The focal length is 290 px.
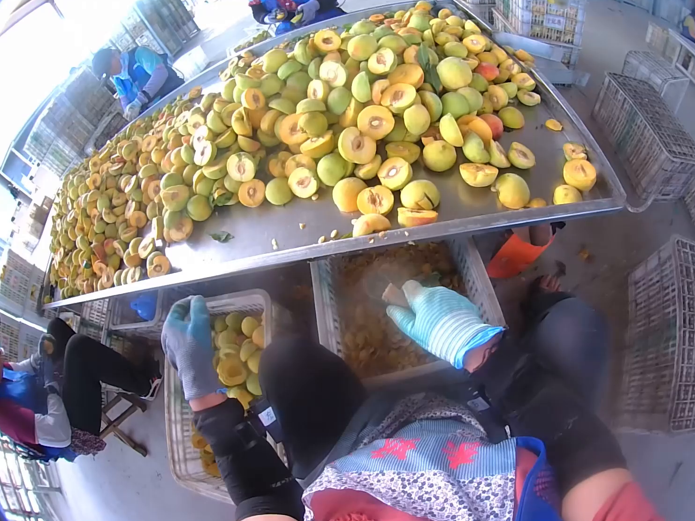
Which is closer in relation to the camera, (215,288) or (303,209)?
(303,209)

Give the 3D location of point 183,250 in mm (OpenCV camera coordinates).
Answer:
(-385, -25, 599)

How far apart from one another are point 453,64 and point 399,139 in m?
0.193

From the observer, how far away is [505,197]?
398mm

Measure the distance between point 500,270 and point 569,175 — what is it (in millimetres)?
364

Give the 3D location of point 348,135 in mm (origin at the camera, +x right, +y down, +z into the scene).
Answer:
(0, -207, 446)

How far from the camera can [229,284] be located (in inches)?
36.18

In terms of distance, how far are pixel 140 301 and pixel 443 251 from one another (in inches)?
37.34

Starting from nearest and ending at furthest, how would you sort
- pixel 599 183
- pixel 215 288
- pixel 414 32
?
pixel 599 183, pixel 414 32, pixel 215 288

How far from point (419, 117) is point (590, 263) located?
0.711 metres

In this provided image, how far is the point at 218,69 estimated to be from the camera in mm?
1057

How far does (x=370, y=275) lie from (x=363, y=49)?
0.563 m

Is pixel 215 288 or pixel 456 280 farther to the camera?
pixel 215 288

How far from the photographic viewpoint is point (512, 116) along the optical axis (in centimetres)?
45.3

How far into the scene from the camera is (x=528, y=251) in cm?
55.9

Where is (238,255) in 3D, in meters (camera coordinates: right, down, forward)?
(-0.208, -0.011, 0.525)

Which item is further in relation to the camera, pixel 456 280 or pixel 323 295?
pixel 456 280

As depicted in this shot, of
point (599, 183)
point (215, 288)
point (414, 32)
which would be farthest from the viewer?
point (215, 288)

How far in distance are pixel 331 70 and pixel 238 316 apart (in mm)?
630

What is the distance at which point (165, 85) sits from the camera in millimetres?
1308

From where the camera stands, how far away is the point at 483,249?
528 millimetres

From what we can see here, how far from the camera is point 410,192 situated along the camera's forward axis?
43.8 centimetres

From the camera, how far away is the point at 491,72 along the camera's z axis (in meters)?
0.487
